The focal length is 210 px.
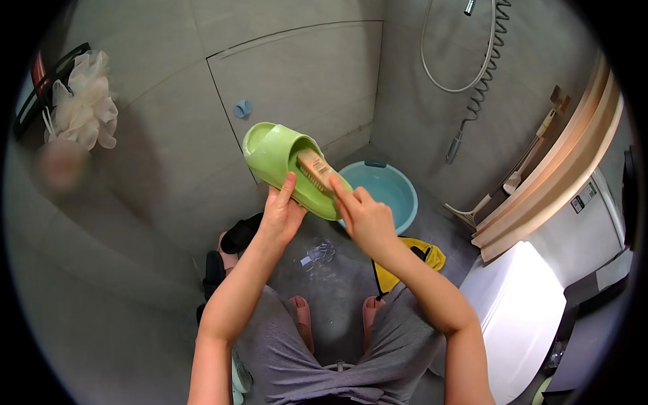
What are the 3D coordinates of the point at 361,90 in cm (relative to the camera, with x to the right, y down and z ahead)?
(17.7, -52.1, 86.6)

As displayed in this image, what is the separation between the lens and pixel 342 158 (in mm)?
1159

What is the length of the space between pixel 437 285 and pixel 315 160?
29.8cm

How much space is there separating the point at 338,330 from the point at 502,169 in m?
0.879

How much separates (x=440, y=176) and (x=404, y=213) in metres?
0.243

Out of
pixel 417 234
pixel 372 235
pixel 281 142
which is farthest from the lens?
pixel 417 234

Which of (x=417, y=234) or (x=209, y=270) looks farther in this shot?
(x=417, y=234)

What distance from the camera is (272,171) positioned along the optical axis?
359 millimetres

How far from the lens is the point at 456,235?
2.805ft

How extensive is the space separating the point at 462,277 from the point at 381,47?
1088 millimetres

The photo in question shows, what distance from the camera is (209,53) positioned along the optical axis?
1.222 ft

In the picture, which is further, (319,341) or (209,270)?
(209,270)

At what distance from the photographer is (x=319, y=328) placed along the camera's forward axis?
676 mm

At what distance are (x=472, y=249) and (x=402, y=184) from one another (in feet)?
1.601

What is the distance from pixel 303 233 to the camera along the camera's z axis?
972mm

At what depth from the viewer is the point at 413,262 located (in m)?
0.293

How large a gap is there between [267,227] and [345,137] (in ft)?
2.752

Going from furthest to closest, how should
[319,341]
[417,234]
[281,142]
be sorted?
[417,234] → [319,341] → [281,142]

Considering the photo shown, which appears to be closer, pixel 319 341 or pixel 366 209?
pixel 366 209

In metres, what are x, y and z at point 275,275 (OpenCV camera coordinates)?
(-0.198, 0.302, 0.806)

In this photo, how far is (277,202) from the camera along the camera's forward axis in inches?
13.32

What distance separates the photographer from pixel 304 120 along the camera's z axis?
82.2 centimetres

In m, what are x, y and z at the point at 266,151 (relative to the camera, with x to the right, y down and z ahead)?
(-0.101, -0.090, 0.350)
